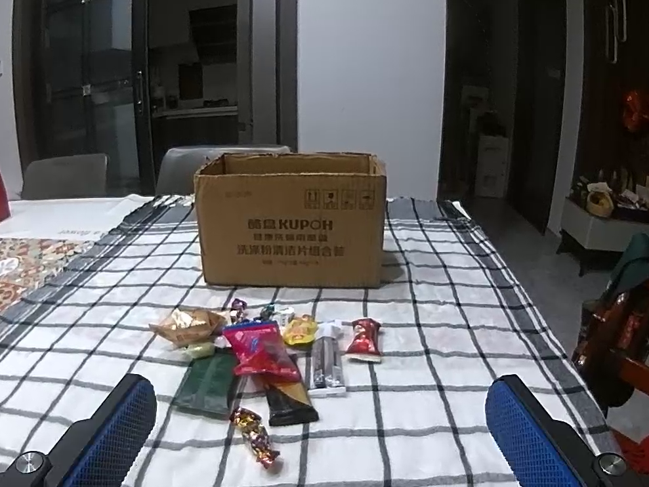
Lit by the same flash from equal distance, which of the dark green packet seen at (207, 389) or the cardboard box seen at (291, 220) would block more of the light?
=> The cardboard box
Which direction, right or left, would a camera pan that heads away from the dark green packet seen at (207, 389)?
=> Right
